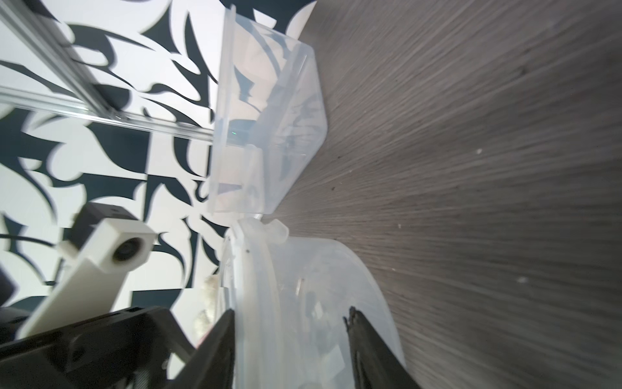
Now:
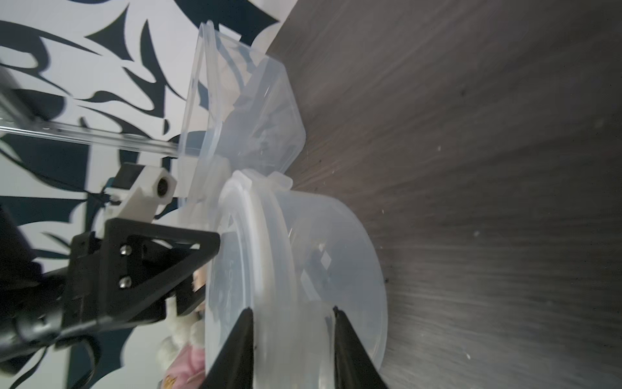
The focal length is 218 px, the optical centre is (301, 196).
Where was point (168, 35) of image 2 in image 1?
[208, 25]
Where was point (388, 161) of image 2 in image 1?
[411, 164]
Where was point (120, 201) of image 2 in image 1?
moved
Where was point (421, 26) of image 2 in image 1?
out of view
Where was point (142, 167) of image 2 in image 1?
moved
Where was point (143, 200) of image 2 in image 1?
moved
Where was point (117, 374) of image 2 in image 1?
hidden
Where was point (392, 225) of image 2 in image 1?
[409, 245]
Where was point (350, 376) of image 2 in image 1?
on the gripper
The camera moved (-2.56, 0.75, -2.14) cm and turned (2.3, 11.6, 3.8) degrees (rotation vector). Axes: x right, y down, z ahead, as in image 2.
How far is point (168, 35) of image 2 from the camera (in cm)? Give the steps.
Match in image 1: (208, 25)
Lens distortion: small, but non-square pixels can throw off triangulation
Depth by eye ≈ 35.3 cm
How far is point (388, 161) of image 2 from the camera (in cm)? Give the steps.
Match in image 1: (411, 164)
Lens distortion: small
Without the rotation = (411, 164) rotated by (-2.3, -11.6, -3.8) degrees = (358, 170)
Shift in x = 358 − 388 = -30 px
Pixels from centre = 358 − 301 = 57 px
Depth = (focal length × move right − pixels from centre × move ahead) ÷ shift = (218 × (-2.56) − 57 × (-2.14)) ÷ (-30) = (-558.08 − (-121.98)) ÷ (-30) = -436.1 ÷ (-30) = 14.5 cm
